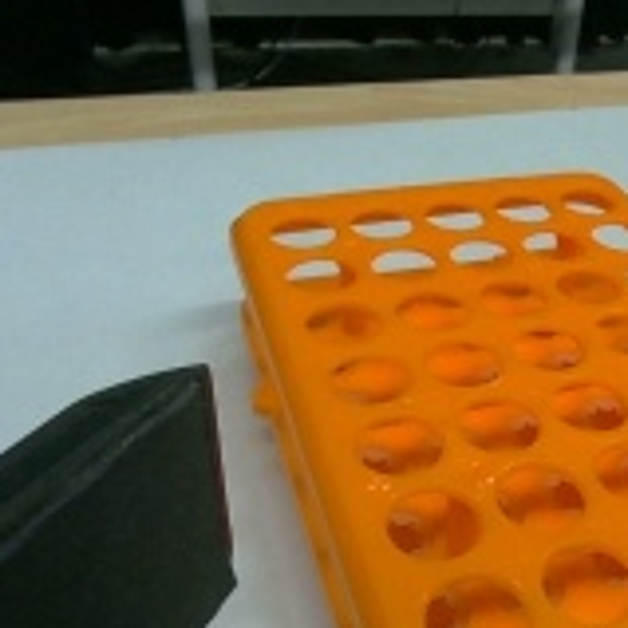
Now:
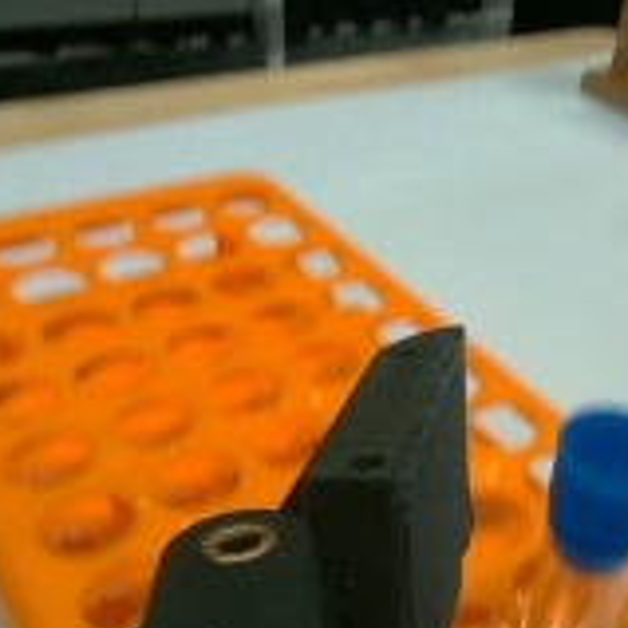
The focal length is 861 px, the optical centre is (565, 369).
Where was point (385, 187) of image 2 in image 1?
out of view
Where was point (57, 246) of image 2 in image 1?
[413, 225]
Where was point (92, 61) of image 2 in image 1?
[403, 53]
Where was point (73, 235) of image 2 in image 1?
[426, 215]
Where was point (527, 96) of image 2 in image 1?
out of view
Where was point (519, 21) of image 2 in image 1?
out of view
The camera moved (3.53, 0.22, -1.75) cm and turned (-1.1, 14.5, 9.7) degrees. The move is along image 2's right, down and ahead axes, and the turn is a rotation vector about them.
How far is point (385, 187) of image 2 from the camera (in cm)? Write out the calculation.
Match in image 1: out of view, so can't triangulate
Depth ≈ 41.5 cm
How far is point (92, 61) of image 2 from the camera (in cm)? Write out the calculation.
Match in image 1: (403, 53)
Lens distortion: small
Without the rotation = (403, 53) rotated by (1.1, -14.5, -9.7) degrees = (99, 58)
Shift in x = 99 - 92 = 7 px, too small to triangulate
Depth ≈ 200.4 cm
